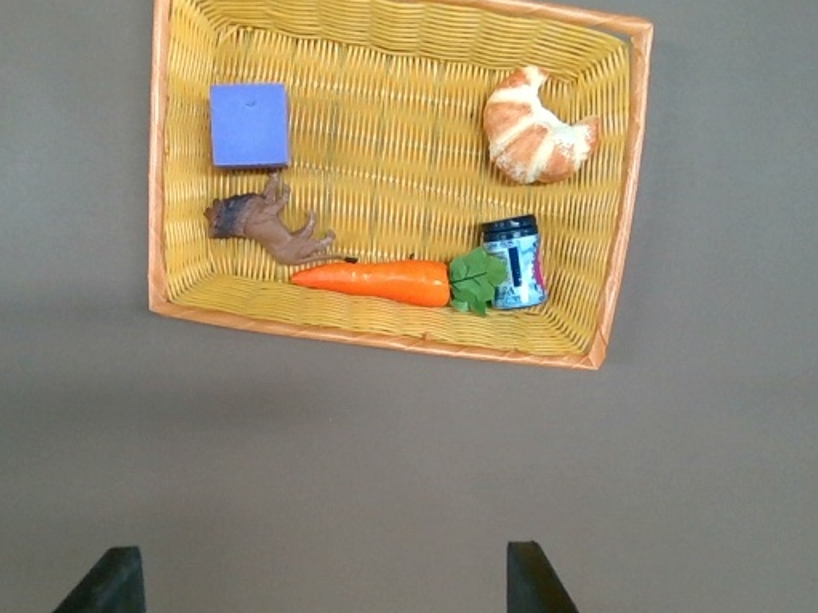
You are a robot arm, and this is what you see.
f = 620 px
What is the larger object in real life, the cube at column 248, row 112 or the brown basket at column 388, row 68? -> The brown basket.
Given the cube at column 248, row 112, is the brown basket at column 388, row 68 left or right of it in the image? -> Right.
